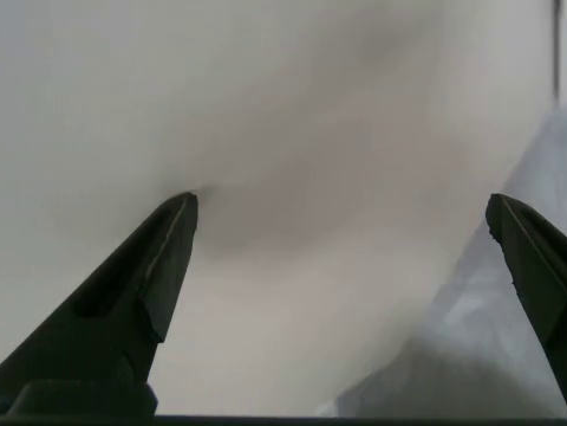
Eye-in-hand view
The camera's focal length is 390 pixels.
Depth check: which is nearer the camera, the spot at (559,36) or the spot at (454,307)?
the spot at (559,36)
How far is it from the spot at (566,220) over to the spot at (509,311)?
152 mm
Measure how far the spot at (454,307) and the spot at (519,408) are from each other.
161 mm
What depth does the camera see the spot at (519,408) at?
518 mm
Is the spot at (481,365) at less than 370 mm from the camera? Reply YES or NO.
NO
distance from camera to the spot at (545,153)?
538 mm
